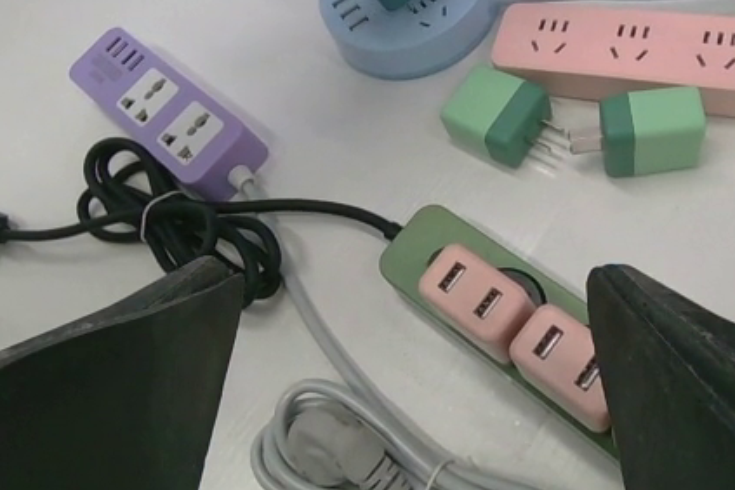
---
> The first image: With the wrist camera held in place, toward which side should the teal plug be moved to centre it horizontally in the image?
left
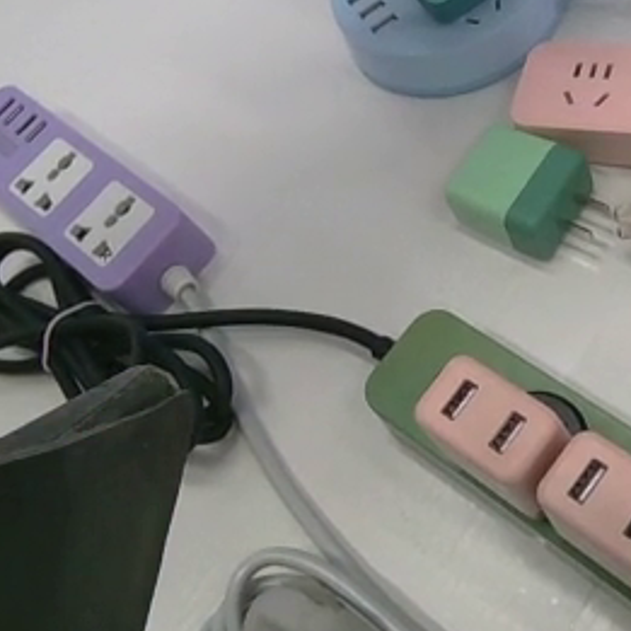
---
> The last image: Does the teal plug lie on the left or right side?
right
